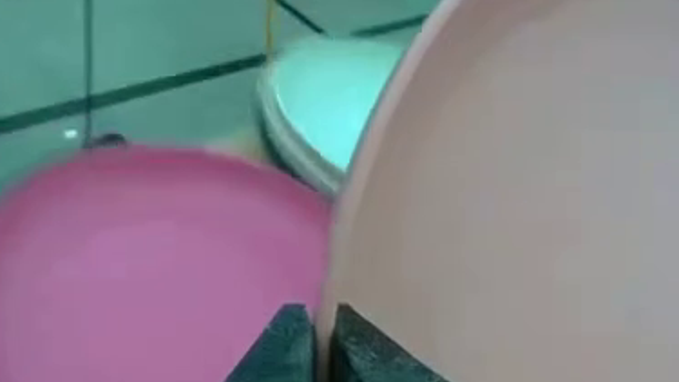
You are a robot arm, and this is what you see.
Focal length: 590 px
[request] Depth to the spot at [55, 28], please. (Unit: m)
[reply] 2.058
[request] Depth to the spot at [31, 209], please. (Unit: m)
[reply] 0.246
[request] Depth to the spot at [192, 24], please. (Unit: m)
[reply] 2.386
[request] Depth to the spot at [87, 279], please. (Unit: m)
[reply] 0.248
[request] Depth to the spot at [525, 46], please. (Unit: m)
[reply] 0.133
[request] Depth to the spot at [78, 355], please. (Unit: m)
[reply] 0.228
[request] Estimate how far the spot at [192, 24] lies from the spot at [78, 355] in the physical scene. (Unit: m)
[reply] 2.336
